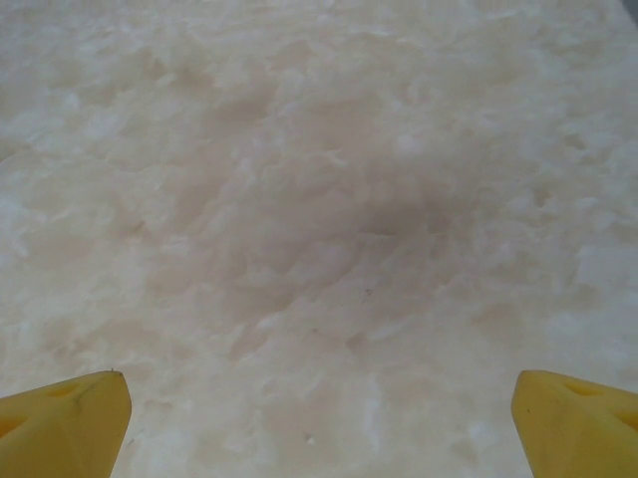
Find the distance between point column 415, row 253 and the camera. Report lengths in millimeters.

243 mm

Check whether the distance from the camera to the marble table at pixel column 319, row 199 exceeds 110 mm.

Yes

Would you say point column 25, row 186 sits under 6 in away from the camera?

No

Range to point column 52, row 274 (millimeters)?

266 mm

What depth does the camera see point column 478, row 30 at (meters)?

0.300 m

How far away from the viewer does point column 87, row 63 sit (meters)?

0.334 m

